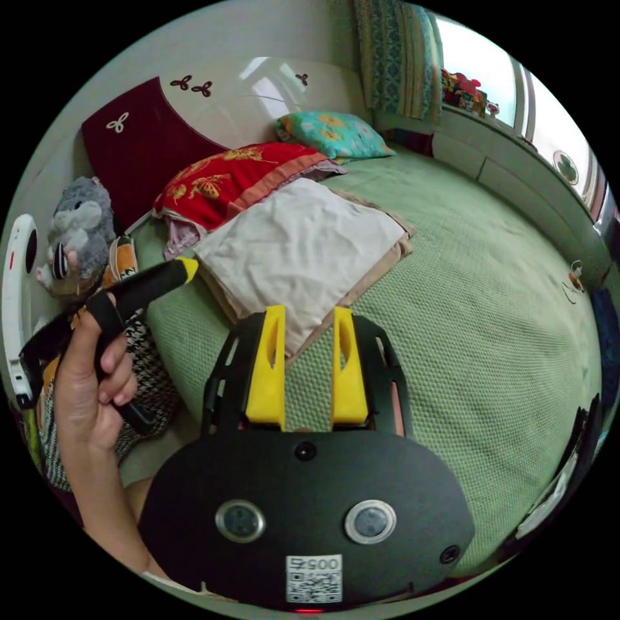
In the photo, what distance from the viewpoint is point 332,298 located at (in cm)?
25.2

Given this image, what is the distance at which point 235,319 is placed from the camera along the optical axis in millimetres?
276

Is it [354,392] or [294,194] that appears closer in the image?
[354,392]

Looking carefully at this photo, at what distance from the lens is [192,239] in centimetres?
39.5

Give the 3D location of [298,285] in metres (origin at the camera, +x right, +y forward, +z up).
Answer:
(-0.020, 0.255, 0.041)

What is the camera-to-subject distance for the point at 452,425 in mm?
178

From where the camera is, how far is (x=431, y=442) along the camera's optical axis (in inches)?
6.84

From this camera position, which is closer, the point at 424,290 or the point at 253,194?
the point at 424,290

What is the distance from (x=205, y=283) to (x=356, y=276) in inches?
11.39

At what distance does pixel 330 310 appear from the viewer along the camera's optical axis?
0.833ft

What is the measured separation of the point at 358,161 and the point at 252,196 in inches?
24.57

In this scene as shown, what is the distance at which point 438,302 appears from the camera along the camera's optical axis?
27.2 cm

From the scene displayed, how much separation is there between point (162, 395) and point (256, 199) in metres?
0.765

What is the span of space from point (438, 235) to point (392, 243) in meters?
0.177

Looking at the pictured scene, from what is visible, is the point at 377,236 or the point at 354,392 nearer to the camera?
the point at 354,392

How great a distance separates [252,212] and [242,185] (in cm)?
23.6

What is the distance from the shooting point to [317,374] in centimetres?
23.9

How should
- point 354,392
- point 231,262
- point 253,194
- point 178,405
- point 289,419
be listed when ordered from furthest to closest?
1. point 178,405
2. point 253,194
3. point 231,262
4. point 289,419
5. point 354,392

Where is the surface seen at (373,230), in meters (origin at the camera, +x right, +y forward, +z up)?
(0.115, 0.313, 0.158)

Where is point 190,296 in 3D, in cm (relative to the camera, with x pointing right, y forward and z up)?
(-24.8, 31.7, 3.7)

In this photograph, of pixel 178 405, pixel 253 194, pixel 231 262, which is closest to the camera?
pixel 231 262

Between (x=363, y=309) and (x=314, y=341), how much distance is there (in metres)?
0.092

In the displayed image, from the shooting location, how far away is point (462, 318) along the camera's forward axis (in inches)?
9.93
